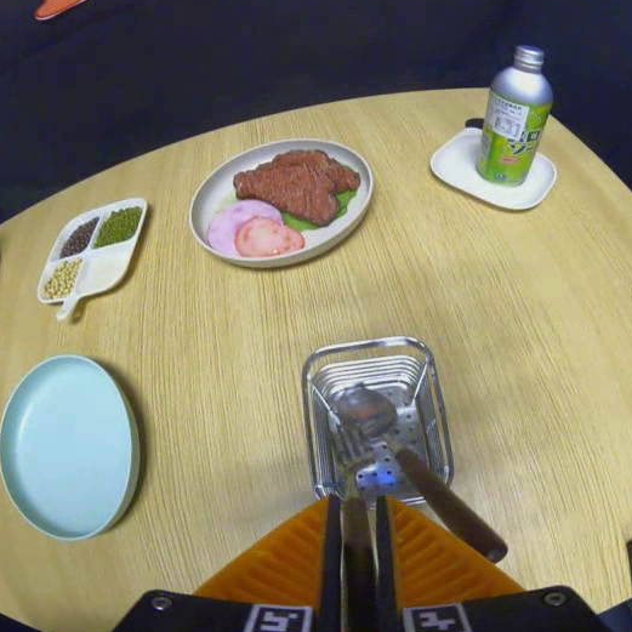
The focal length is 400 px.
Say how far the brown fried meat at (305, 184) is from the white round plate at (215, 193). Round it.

Around 12 cm, point to point.

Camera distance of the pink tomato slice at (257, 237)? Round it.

The depth is 38 cm.

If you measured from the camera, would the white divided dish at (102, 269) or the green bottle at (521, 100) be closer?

Should be the green bottle.

